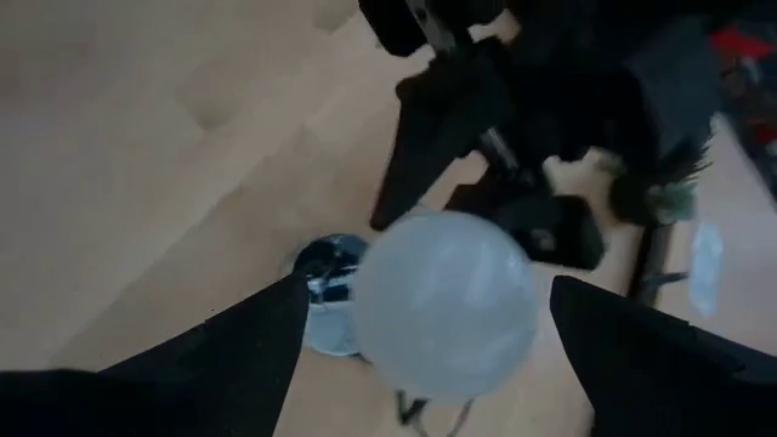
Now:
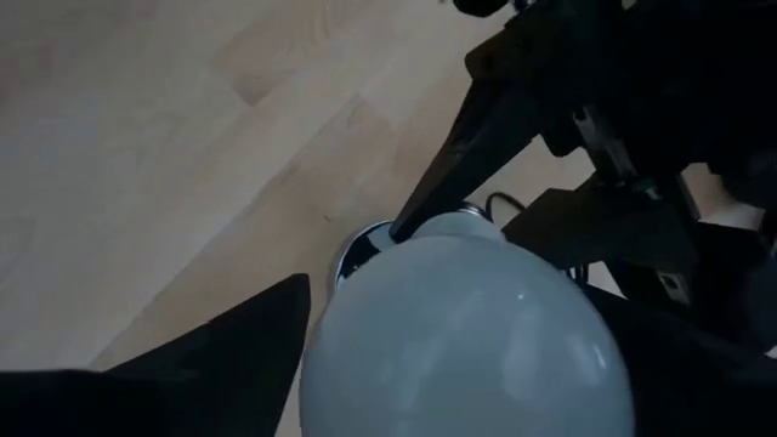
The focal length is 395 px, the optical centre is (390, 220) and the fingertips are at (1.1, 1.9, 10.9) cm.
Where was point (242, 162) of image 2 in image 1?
[198, 181]
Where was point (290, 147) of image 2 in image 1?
[242, 169]
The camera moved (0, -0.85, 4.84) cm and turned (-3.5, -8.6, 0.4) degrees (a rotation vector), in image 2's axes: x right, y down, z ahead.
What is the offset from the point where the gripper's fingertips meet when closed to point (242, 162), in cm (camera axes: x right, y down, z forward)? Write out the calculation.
Same point in image 1: (198, 181)
Lens distortion: small
Corrected for the turn = (198, 181) rotated by (3.5, 8.6, -0.4) degrees = (265, 160)
Parallax in x = 265 − 242 = 23 px
Pixels from centre = 265 − 390 = -125 px
Depth = (focal length × move right − pixels from centre × move ahead) / parallax = (395 × 0 − (-125) × 4.84) / 23 = (0 − (-605)) / 23 = 605 / 23 = 26.3 cm
Right of the camera = (x − centre x) × depth / focal length = (242 − 390) × 26.3 / 395 = -9.9 cm
Down from the camera = (y − centre y) × depth / focal length = (162 − 220) × 26.3 / 395 = -3.9 cm
From the fingertips = (right, down, depth) − fingertips = (-9.9, -3.9, 26.3) − (1.1, 1.9, 10.9) = (-11.0, -5.8, 15.4) cm
Between the fingers? no
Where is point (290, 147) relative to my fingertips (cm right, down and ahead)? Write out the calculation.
Same point in image 1: (242, 169)
Lens distortion: small
Corrected for the turn = (242, 169) rotated by (3.5, 8.6, -0.4) degrees = (305, 148)
Parallax in x = 305 − 290 = 15 px
Pixels from centre = 305 − 390 = -85 px
Depth = (focal length × move right − pixels from centre × move ahead) / parallax = (395 × 0 − (-85) × 4.84) / 15 = (0 − (-411.4)) / 15 = 411.4 / 15 = 27.4 cm
Right of the camera = (x − centre x) × depth / focal length = (290 − 390) × 27.4 / 395 = -6.9 cm
Down from the camera = (y − centre y) × depth / focal length = (147 − 220) × 27.4 / 395 = -5.1 cm
From the fingertips = (right, down, depth) − fingertips = (-6.9, -5.1, 27.4) − (1.1, 1.9, 10.9) = (-8.0, -7.0, 16.5) cm
Between the fingers? no
